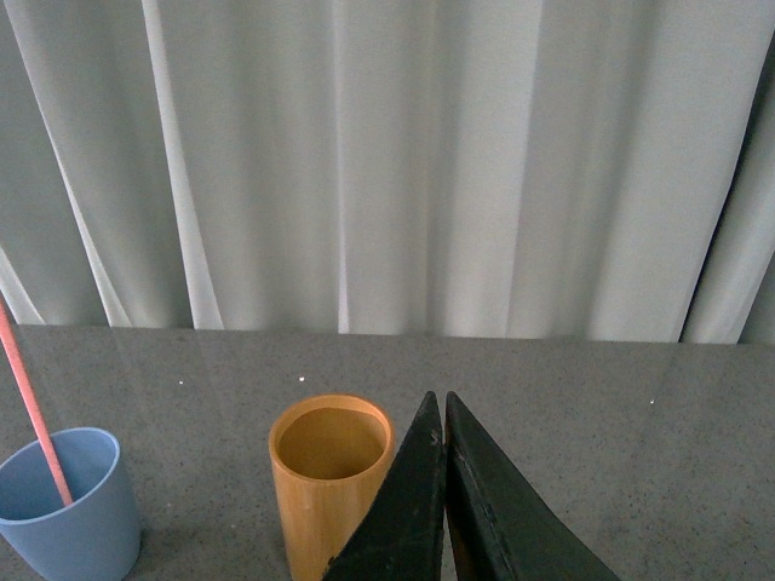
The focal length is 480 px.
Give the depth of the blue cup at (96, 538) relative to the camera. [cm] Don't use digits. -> thirty-two centimetres
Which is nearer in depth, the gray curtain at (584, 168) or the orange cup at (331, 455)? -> the orange cup
